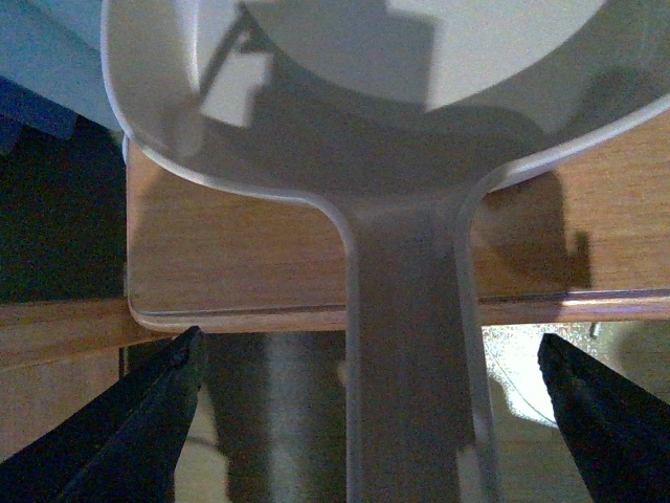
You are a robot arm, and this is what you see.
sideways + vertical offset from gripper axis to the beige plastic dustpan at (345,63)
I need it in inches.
For the TCP to aim directly at the beige plastic dustpan at (345,63), the required in-plane correction is 0.1 inches left and 2.0 inches up.

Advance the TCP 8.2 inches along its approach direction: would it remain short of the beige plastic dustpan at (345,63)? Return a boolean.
false

